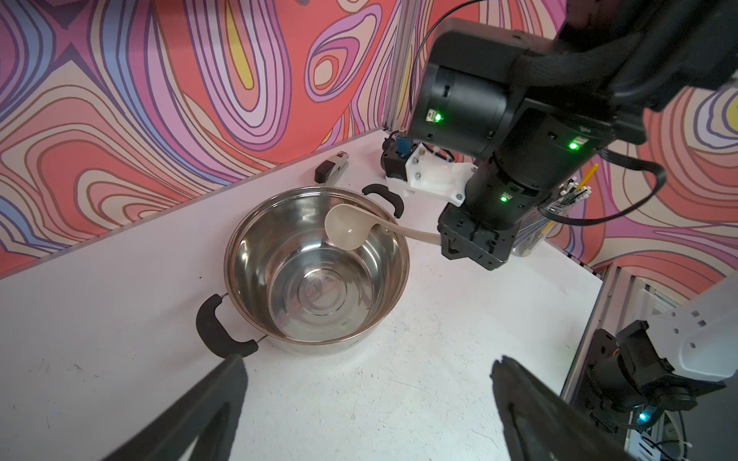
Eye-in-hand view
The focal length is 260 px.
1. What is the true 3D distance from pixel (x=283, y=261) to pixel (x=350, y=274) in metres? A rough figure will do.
0.13
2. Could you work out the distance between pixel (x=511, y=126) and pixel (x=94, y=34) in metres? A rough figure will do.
0.55
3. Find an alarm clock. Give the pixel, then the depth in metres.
Can't see any alarm clock
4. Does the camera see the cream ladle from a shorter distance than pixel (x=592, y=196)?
Yes
